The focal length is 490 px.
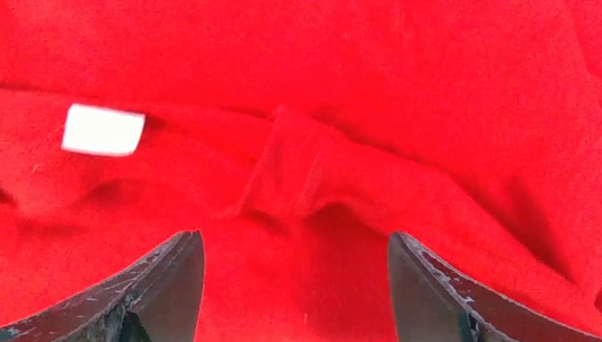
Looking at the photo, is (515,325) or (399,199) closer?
(515,325)

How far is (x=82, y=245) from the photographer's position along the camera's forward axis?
0.217 meters

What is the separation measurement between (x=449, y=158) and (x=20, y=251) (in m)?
0.191

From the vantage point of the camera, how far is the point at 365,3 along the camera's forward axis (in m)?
0.208

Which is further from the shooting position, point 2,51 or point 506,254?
point 2,51

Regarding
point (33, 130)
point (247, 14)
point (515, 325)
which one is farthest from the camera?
point (247, 14)

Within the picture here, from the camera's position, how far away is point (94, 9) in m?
0.224

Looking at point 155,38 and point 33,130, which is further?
point 155,38

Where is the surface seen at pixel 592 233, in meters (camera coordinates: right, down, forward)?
(0.110, 0.023, 0.182)

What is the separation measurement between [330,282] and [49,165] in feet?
0.401

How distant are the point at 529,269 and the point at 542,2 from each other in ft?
0.341

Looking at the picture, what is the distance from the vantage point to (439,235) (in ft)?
0.657

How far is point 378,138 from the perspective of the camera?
0.207 metres

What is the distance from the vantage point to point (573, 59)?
7.23 inches

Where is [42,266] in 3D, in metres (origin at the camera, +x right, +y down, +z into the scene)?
(-0.114, 0.042, 0.214)

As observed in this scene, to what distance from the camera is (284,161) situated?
19.7cm

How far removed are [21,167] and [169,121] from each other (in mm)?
59

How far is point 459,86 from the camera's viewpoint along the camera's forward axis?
0.197 meters

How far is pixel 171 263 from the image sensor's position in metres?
0.113

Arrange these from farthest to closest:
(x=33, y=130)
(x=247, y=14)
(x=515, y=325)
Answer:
(x=247, y=14) → (x=33, y=130) → (x=515, y=325)

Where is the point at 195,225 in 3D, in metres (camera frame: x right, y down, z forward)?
(-0.046, 0.024, 0.213)

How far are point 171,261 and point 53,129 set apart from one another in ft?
0.354
